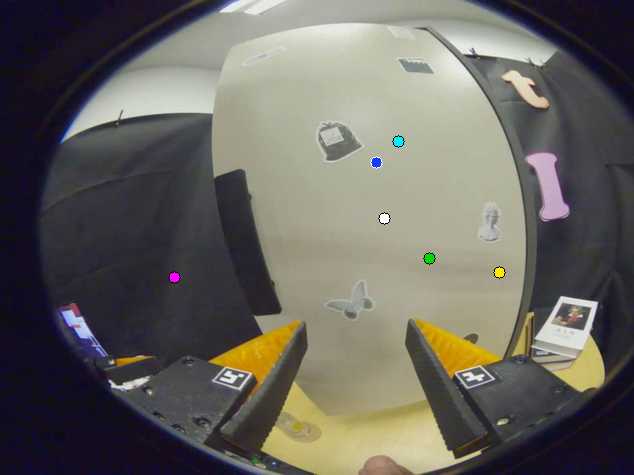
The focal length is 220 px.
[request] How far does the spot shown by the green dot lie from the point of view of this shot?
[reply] 20.2 cm
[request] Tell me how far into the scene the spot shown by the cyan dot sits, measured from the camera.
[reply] 18.5 cm
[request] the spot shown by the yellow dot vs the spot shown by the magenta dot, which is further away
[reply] The spot shown by the magenta dot
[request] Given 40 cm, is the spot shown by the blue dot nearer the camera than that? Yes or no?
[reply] Yes
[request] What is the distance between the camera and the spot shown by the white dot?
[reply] 20.0 cm
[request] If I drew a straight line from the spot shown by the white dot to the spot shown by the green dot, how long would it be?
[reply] 7.2 cm
